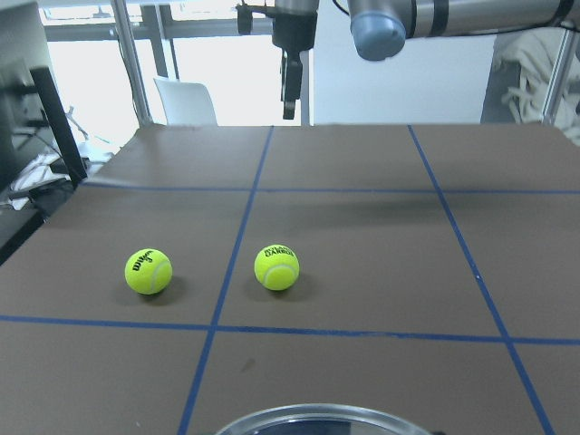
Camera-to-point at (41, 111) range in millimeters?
Approximately 1063 mm.

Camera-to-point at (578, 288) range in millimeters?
Approximately 637 mm.

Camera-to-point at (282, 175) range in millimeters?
Approximately 984 mm.

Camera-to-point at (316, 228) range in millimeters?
Approximately 792 mm.

